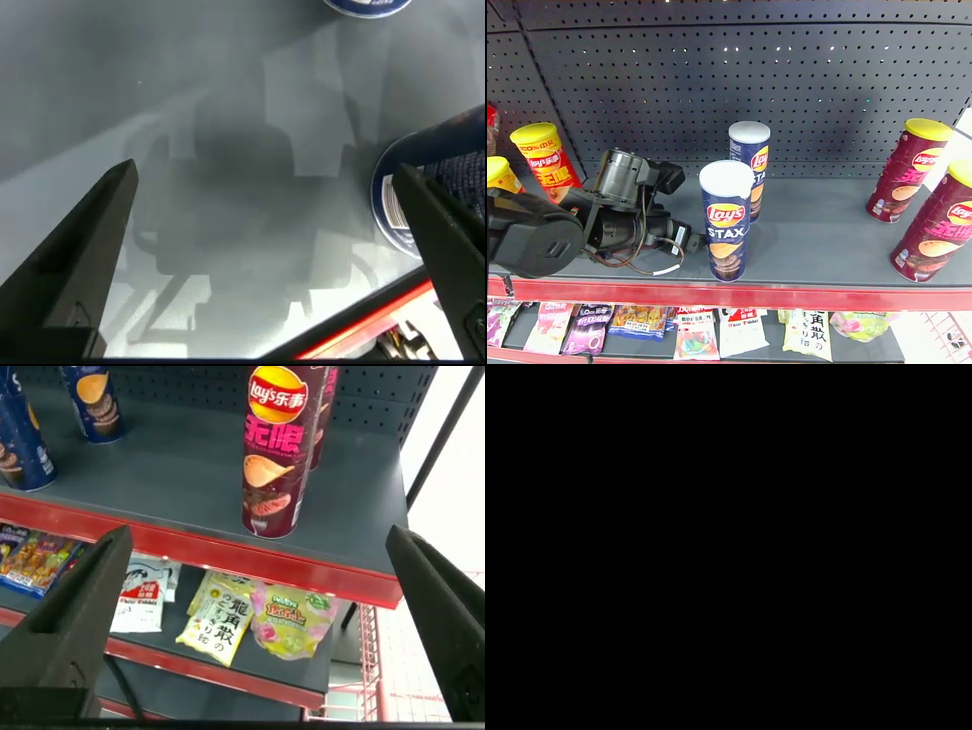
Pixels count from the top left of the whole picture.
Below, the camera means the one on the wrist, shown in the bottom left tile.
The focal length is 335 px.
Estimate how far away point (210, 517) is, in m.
0.400
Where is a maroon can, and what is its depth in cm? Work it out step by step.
Pixel: (279, 452)
Edge pixels: (243, 447), (315, 453)
Span in the image = sqrt((315 - 243)^2 + (453 - 447)^2) = 72 px
Actual span ≈ 6.6 cm
Depth = focal length * actual span / span in the image = 335 * 6.6 / 72 = 30.7 cm
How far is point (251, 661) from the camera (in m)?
0.714
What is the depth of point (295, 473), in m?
0.309
